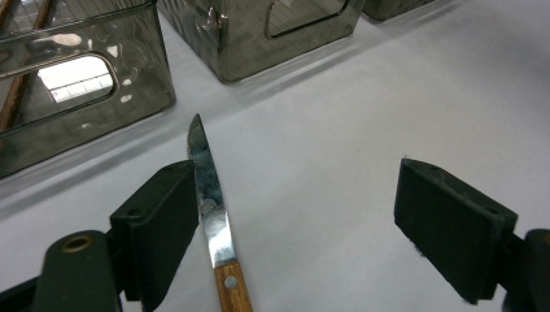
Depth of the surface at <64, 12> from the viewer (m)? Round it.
0.24 m
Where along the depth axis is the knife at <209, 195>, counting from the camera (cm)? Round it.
17 cm
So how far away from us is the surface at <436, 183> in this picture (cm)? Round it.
8 cm
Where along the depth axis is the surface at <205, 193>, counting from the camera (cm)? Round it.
17 cm
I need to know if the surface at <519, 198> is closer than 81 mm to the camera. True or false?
false
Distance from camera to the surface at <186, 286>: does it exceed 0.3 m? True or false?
false
